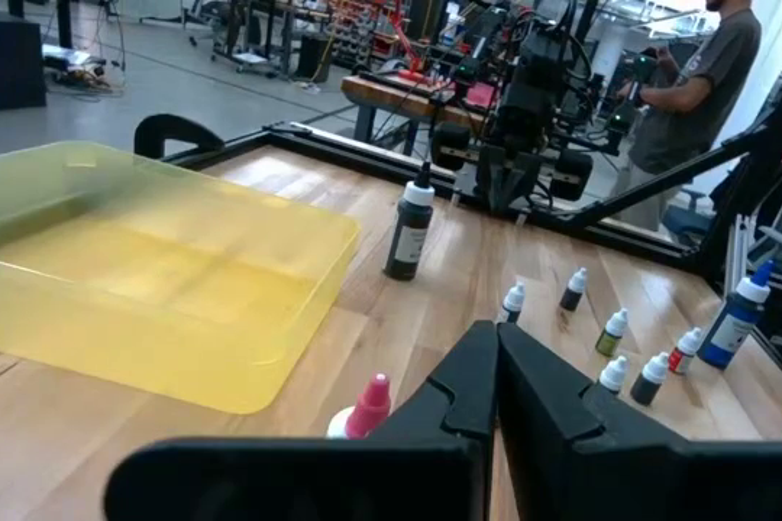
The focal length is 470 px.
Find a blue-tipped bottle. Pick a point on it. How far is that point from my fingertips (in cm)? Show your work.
Where the fingertips would meet: pixel (503, 346), depth ≈ 11.0 cm
Blue-tipped bottle: pixel (740, 311), depth ≈ 47.1 cm
Ahead = object depth - fingertip depth = 47.1 - 11.0 = 36.1 cm
Right of the fingertips ≈ 27.4 cm
Down from the fingertips ≈ 2.9 cm
Distance = sqrt(ahead^2 + right^2 + down^2) = sqrt(36.1^2 + 27.4^2 + 2.9^2) = 45.4 cm
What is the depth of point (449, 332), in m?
0.406
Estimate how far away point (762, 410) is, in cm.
43.3
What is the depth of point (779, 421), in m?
0.422
